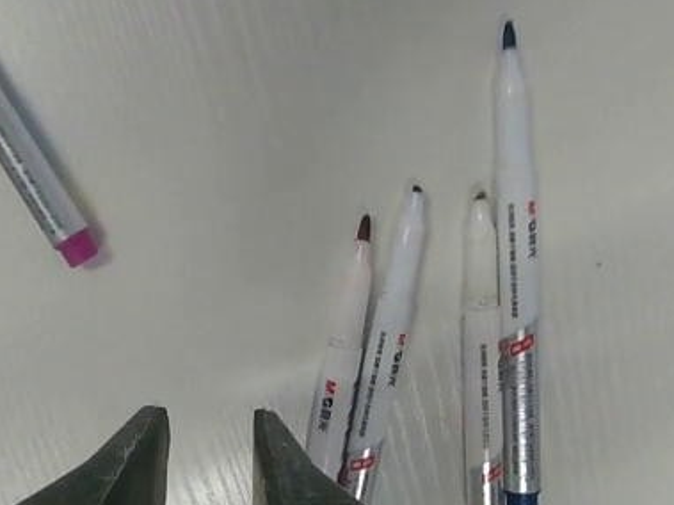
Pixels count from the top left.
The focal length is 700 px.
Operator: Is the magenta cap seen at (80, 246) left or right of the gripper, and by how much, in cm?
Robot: left by 4.3
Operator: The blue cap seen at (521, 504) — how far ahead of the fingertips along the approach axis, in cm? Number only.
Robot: 1.2
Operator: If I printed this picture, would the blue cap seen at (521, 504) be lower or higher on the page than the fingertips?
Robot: lower
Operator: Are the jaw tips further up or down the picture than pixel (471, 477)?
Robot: up
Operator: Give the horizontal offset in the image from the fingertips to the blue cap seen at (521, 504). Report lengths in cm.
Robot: right by 8.1
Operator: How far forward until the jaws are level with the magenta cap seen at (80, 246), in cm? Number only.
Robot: 5.5
